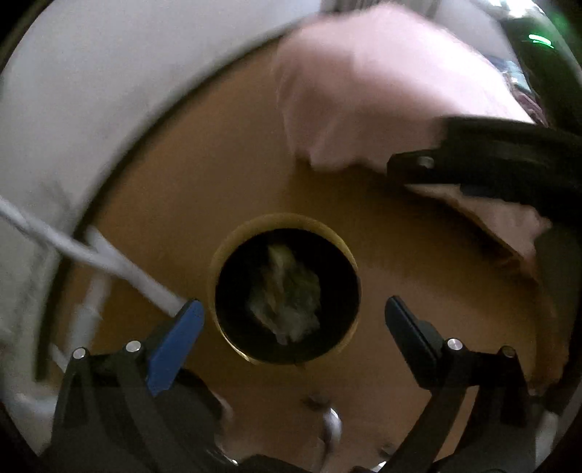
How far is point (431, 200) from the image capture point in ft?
2.032

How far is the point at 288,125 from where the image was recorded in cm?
46.8

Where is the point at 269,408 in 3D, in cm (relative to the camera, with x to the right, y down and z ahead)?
(-5.2, 41.4, 42.0)

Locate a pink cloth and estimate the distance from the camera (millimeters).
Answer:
(363, 84), 293 millimeters

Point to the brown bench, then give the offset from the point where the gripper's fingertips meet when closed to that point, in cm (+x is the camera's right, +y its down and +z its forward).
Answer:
(204,174), offset (-27.6, -23.1, 52.2)

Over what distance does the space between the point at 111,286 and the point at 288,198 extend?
613 mm

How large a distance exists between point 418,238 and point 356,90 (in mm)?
451

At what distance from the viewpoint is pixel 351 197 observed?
619mm

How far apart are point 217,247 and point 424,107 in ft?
1.864

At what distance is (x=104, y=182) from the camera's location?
577mm

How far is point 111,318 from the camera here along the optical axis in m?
0.470

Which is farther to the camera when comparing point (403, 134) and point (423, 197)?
point (423, 197)

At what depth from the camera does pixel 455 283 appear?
52.3 cm

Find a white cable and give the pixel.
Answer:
(95, 254)

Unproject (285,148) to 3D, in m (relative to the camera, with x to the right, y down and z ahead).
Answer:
(-0.019, -0.288, 0.695)

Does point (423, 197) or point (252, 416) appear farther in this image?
point (423, 197)

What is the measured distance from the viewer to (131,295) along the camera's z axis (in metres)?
0.503

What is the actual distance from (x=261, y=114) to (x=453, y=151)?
81.4cm

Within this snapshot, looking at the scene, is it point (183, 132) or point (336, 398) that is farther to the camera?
point (183, 132)

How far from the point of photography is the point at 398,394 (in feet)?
1.390
